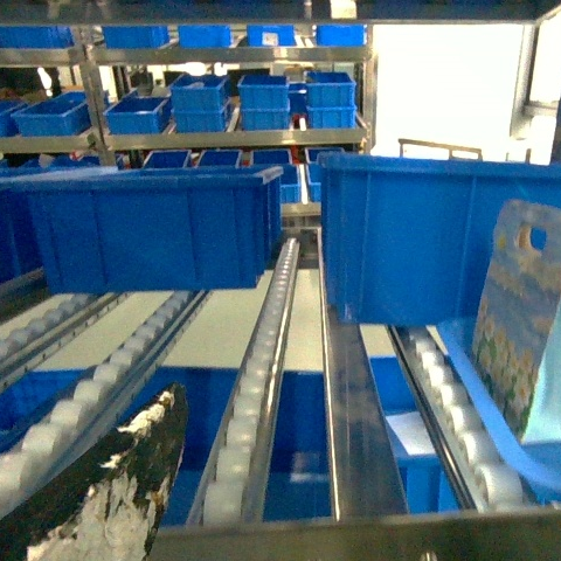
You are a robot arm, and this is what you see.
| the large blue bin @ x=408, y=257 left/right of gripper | Right |
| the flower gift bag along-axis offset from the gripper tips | 173 mm |
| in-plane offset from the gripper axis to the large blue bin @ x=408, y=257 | 57 mm right; 141 mm down |
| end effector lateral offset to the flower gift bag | 117 mm right |
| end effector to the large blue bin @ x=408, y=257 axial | 343 mm |
